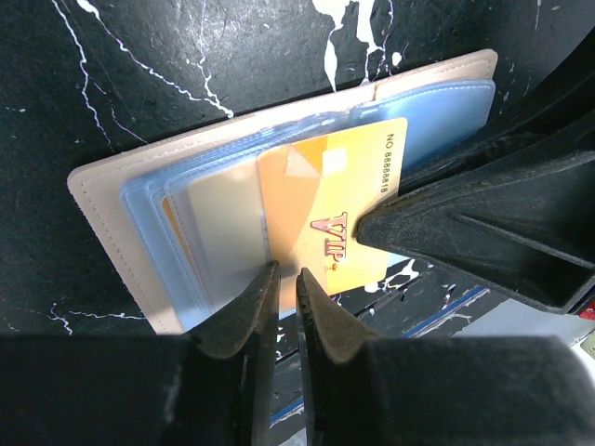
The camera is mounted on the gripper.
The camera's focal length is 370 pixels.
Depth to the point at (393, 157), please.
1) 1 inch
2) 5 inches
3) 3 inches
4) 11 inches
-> 2
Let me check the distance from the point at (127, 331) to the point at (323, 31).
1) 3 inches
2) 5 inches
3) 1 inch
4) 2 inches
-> 2
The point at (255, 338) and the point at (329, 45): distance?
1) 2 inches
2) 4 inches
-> 2
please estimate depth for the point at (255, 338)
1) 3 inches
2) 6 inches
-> 1
